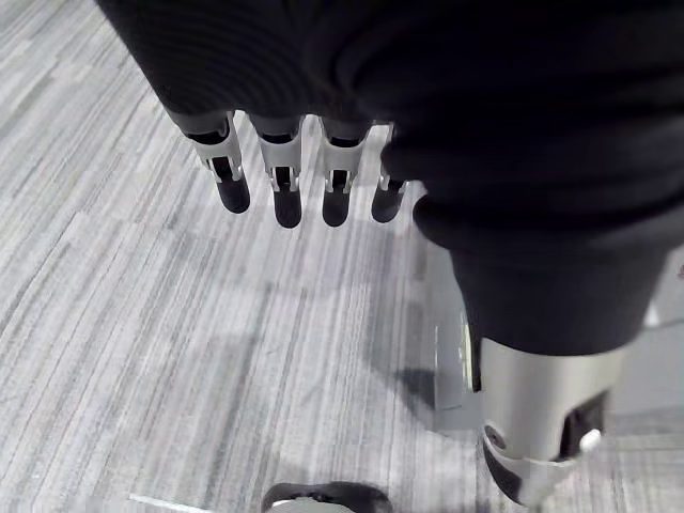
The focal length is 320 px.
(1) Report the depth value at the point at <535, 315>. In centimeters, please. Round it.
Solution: Roughly 7 centimeters.
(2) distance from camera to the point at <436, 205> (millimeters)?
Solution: It's about 65 millimeters away.
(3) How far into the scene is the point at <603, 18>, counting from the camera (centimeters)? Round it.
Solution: The depth is 4 centimeters.
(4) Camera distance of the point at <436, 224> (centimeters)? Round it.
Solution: Around 7 centimeters.
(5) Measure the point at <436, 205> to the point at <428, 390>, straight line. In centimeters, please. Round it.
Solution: I get 57 centimeters.
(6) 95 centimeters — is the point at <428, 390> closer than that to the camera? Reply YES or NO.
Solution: YES
